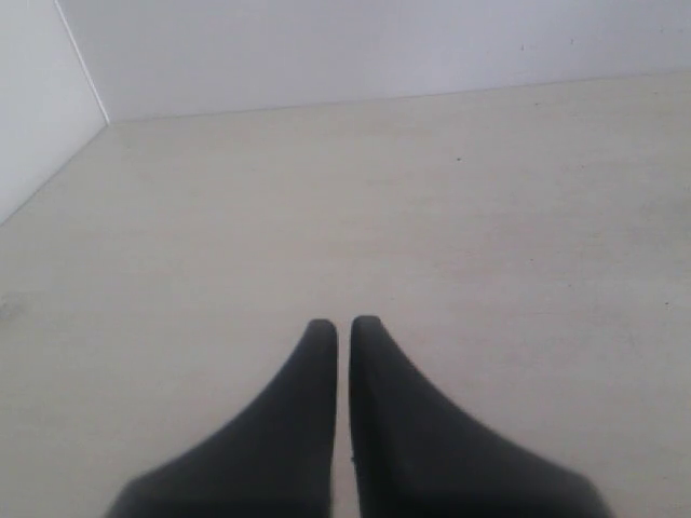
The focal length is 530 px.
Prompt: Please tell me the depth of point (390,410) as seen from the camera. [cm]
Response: 7.9

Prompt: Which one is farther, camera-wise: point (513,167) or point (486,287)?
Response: point (513,167)

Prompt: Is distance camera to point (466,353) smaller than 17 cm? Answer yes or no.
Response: no

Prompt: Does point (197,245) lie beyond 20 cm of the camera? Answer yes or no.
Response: yes

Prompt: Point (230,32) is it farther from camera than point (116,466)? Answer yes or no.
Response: yes

